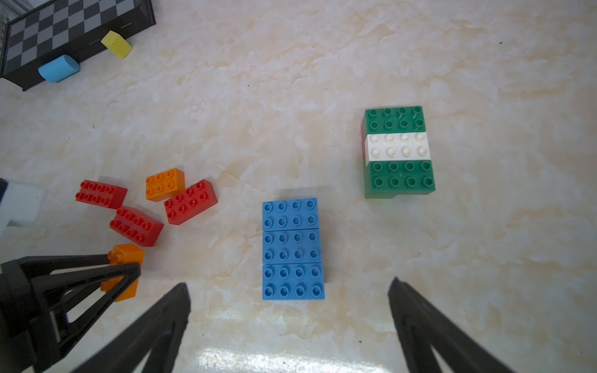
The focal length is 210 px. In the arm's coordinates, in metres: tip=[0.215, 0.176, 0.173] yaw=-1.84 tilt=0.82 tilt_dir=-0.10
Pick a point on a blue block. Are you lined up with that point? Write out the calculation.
Blue block: at (289, 246)
Spot straight below the gripper: (315, 278)
Gap right in the image ≈ -0.028 m
Gap up in the image ≈ 0.029 m
Image right, in the arm's axes = (cos(yaw), sin(yaw)) = (cos(-1.84), sin(-1.84)) = (-0.266, -0.964)
Image up, in the arm's axes = (-sin(yaw), cos(yaw)) = (0.964, -0.266)
Move = gap right × image right + gap up × image up = -0.028 × (-0.266, -0.964) + 0.029 × (0.964, -0.266) = (0.035, 0.019) m
Goal = tip + move = (0.215, 0.176) + (0.035, 0.019) = (0.250, 0.195) m
Distance to move = √(0.035² + 0.019²) = 0.040 m
Lined up (within 0.02 m)? 0.040 ≥ 0.02, so no
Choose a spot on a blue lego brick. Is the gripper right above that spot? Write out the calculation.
Blue lego brick: at (291, 281)
Spot straight below the gripper: (315, 278)
Gap right in the image ≈ -0.025 m
Gap up in the image ≈ -0.004 m
Image right, in the arm's axes = (cos(yaw), sin(yaw)) = (cos(-1.84), sin(-1.84)) = (-0.266, -0.964)
Image up, in the arm's axes = (-sin(yaw), cos(yaw)) = (0.964, -0.266)
Move = gap right × image right + gap up × image up = -0.025 × (-0.266, -0.964) + (-0.004) × (0.964, -0.266) = (0.003, 0.025) m
Goal = tip + move = (0.215, 0.176) + (0.003, 0.025) = (0.218, 0.201) m
Distance to move = √(0.003² + 0.025²) = 0.025 m
Lined up (within 0.02 m)? 0.025 ≥ 0.02, so no
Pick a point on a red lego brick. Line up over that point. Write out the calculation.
Red lego brick: at (196, 200)
Spot straight below the gripper: (315, 278)
Gap right in the image ≈ -0.159 m
Gap up in the image ≈ 0.086 m
Image right, in the arm's axes = (cos(yaw), sin(yaw)) = (cos(-1.84), sin(-1.84)) = (-0.266, -0.964)
Image up, in the arm's axes = (-sin(yaw), cos(yaw)) = (0.964, -0.266)
Move = gap right × image right + gap up × image up = -0.159 × (-0.266, -0.964) + 0.086 × (0.964, -0.266) = (0.125, 0.130) m
Goal = tip + move = (0.215, 0.176) + (0.125, 0.130) = (0.340, 0.306) m
Distance to move = √(0.125² + 0.130²) = 0.180 m
Lined up already (within 0.02 m)? 0.180 ≥ 0.02, so no
